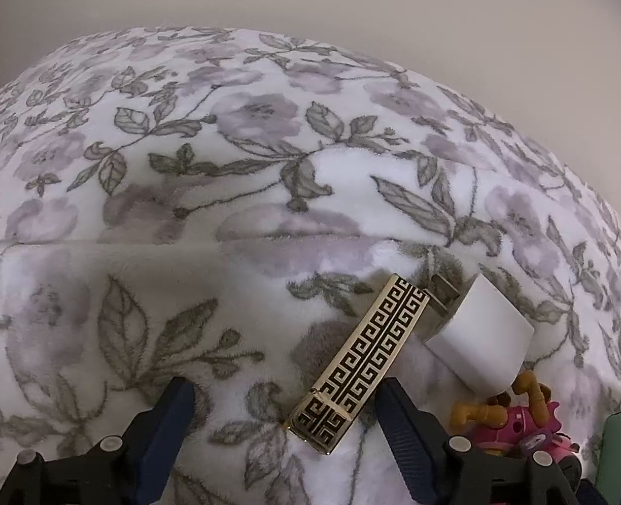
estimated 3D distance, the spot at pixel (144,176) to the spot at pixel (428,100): 0.26 m
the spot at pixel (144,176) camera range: 0.17 m
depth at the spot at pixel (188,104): 0.21 m
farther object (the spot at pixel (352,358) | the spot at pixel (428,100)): the spot at pixel (428,100)
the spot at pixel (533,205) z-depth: 0.20 m
